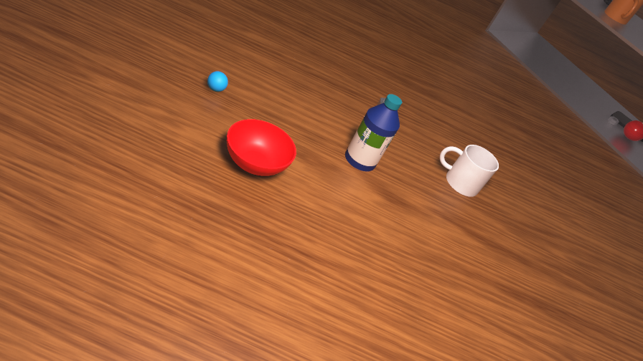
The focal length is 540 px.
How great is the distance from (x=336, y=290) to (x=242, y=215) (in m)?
0.191

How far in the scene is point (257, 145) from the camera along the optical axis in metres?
0.984

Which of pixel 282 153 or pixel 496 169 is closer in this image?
pixel 282 153

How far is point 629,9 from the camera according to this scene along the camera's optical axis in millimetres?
1552

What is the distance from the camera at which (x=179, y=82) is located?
3.417ft

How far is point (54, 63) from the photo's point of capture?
0.951 m

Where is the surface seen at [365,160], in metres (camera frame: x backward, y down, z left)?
(-1.037, -0.039, -0.085)

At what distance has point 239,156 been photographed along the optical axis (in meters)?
0.887

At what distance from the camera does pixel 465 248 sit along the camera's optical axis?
3.298 feet

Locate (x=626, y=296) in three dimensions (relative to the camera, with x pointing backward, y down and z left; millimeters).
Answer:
(-1085, 234, -616)

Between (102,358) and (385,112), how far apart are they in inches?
24.10

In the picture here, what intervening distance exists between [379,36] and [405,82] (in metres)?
0.209

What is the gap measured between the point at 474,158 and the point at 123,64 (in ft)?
2.413

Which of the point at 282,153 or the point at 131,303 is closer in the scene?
the point at 131,303

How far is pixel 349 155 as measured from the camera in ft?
3.454

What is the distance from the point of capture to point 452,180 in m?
1.125

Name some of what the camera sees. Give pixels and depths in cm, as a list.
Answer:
- ball (217,81): 103.5 cm
- bowl (260,147): 98.5 cm
- mug (467,171): 109.2 cm
- bottle (374,135): 99.8 cm

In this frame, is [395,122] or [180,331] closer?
[180,331]
